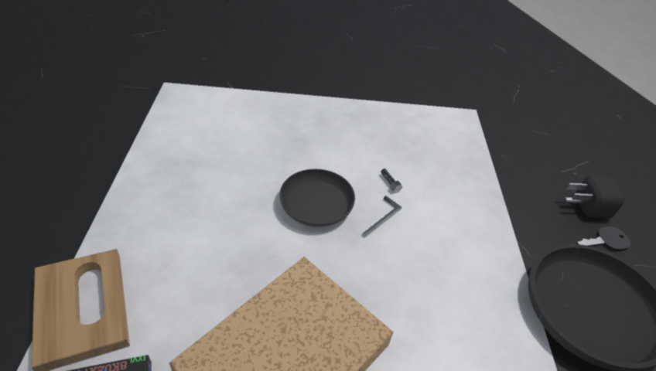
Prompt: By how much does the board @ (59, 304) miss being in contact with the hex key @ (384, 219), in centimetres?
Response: 18.0

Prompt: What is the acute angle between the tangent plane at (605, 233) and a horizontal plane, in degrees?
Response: 0

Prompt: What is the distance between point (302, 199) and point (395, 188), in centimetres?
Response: 8.2

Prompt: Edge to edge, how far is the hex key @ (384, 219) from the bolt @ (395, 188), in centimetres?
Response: 0.8

